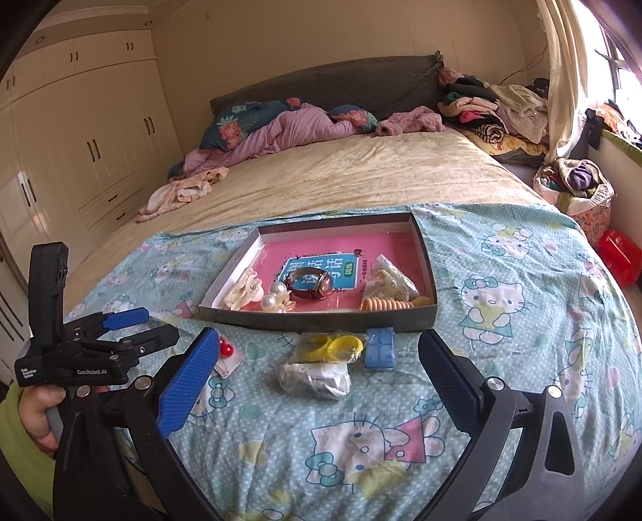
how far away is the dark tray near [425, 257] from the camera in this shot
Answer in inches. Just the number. 12.0
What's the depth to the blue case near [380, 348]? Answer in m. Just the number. 0.230
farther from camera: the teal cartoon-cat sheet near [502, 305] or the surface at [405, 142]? surface at [405, 142]
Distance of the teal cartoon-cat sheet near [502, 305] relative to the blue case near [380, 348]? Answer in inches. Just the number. 6.5
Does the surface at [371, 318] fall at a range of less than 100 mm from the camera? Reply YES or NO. NO
